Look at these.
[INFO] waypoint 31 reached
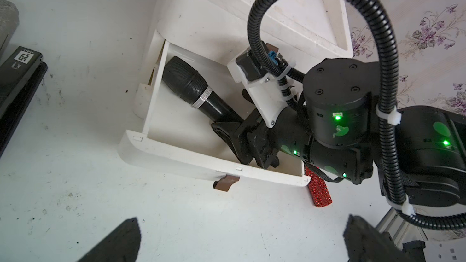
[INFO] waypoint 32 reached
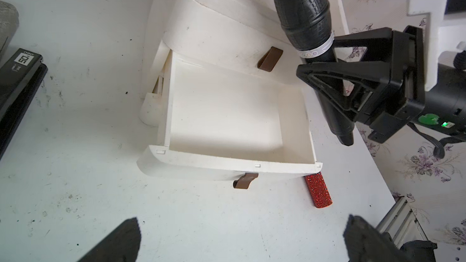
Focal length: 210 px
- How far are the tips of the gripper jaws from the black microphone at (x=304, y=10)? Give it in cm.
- 16.3 cm
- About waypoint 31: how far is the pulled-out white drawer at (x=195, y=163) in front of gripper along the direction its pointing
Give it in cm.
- 9.8 cm
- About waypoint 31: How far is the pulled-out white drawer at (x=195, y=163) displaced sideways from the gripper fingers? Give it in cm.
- left by 4.8 cm
